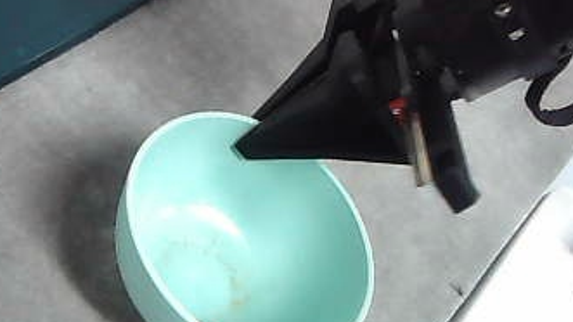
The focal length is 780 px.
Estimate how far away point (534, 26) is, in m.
0.29
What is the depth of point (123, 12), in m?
0.45
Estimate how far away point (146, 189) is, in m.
0.38
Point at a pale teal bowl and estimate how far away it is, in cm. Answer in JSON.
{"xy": [243, 253], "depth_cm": 39.9}
